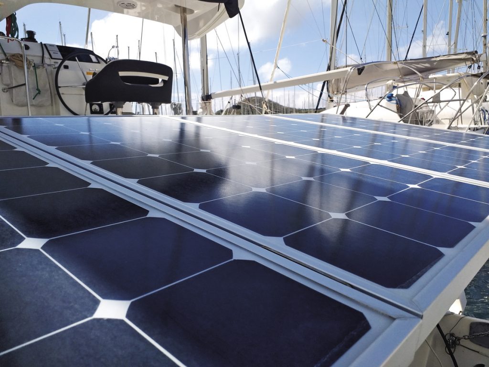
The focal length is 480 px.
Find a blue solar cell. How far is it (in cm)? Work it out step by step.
Pixel: (135, 256)
Edges: (44, 250), (231, 251)
Apparent span = √((231 - 44)² + (251 - 250)²) = 187 px
True span ≈ 15.5 cm
Distance = focal length × true span / apparent span = 480 × 15.5 / 187 = 39.8 cm
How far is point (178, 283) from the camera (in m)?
0.382
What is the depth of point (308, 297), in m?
0.380
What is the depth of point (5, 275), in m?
0.380
